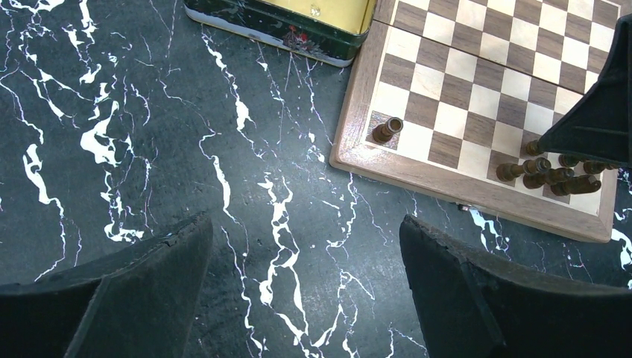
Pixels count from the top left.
Question: Between pixel (197, 60) and pixel (591, 277), how far is it (m)? Format: JSON
Answer: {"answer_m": 0.454}

Question: I want to know how far pixel (197, 60) is from the camera. (in m) Format: JSON
Answer: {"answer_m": 0.300}

Question: Work out whether pixel (26, 46) or pixel (591, 277) is the more distant one. Format: JSON
Answer: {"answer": "pixel (591, 277)"}

